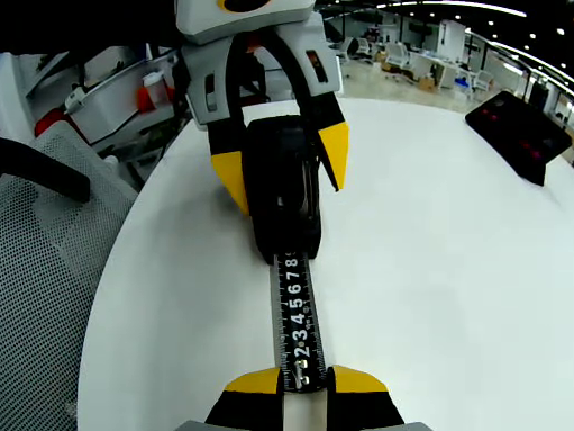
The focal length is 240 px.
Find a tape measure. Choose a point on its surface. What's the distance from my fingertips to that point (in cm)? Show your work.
Where the fingertips would meet: pixel (312, 360), depth ≈ 12.5 cm
Tape measure: pixel (294, 304), depth ≈ 13.8 cm
Forward = object depth − fingertip depth = 13.8 − 12.5 = 1.3 cm
Right of the fingertips ≈ -1.0 cm
Down from the fingertips ≈ -3.1 cm
Total distance = √(forward² + right² + down²) = √(1.3² + (-1.0)² + (-3.1)²) = 3.5 cm
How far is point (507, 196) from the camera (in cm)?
21.9
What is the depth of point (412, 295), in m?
0.15
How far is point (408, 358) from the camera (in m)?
0.13
